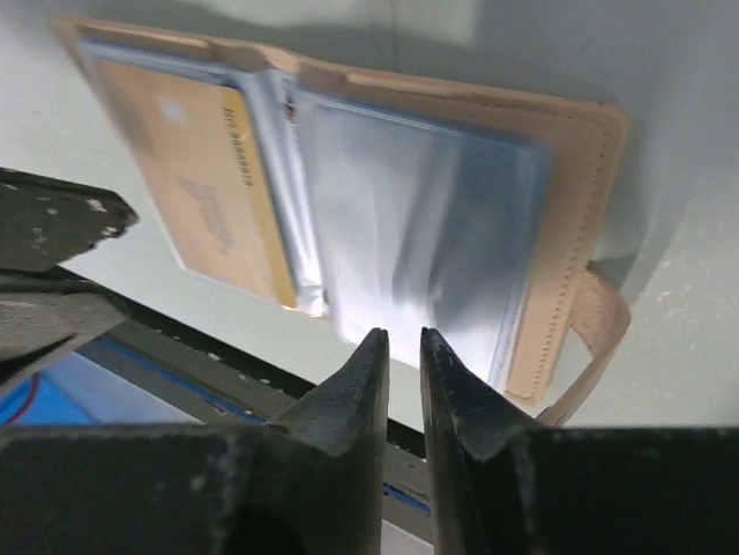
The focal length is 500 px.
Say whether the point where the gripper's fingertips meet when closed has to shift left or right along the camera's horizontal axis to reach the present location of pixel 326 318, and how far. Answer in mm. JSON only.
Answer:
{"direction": "left", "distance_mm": 27}

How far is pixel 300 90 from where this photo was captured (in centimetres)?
11.7

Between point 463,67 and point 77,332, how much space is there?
11.3cm

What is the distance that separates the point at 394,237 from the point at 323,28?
0.053m

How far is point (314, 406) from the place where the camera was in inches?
3.46

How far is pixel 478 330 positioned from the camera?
0.468 feet

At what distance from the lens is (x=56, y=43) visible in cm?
16.6

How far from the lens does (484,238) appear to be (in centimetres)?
11.9

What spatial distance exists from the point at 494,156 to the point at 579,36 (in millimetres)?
28

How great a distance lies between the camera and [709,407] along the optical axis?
12.6 centimetres

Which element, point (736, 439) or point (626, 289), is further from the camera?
point (626, 289)

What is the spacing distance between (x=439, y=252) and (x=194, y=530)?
0.344ft

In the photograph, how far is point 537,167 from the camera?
0.102 m

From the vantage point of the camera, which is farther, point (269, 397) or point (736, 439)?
point (269, 397)

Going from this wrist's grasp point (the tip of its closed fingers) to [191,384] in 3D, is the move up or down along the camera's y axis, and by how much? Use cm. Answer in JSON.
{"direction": "down", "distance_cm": 5.5}

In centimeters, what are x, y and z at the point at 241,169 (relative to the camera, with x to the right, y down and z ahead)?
(-3.7, -3.2, 14.8)

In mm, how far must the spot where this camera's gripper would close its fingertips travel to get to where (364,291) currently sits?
20

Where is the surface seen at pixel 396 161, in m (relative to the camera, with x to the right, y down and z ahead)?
(0.007, -0.027, 0.116)

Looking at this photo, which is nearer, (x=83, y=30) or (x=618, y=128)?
(x=618, y=128)

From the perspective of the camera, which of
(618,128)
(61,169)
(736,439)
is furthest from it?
(61,169)

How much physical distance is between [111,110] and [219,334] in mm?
134

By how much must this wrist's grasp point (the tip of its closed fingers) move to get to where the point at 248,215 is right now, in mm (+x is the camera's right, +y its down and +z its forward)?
(-49, -37, 13)

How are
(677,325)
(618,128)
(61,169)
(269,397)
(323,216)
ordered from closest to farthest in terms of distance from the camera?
(618,128)
(677,325)
(323,216)
(61,169)
(269,397)

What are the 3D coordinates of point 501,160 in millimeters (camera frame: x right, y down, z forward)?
(28, -25, 104)

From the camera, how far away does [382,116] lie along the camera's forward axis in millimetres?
109

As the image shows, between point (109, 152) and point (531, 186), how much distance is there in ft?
0.537

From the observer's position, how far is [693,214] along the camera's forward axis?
9.5cm
